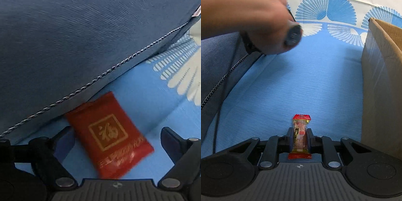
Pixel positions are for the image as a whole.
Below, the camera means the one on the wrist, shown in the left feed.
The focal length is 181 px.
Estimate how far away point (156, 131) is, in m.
0.18
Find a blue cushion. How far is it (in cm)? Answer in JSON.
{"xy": [51, 21], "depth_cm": 7.3}
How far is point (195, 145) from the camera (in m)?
0.09
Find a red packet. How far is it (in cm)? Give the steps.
Location: (110, 135)
Opposite edges: (85, 150), (133, 123)
Size in pixels = sqrt((133 - 85)^2 + (150 - 123)^2) = 55 px
Real size: about 5.2 cm
Distance = focal length * real size / size in pixels = 181 * 5.2 / 55 = 17.1 cm
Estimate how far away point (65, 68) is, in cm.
10.7
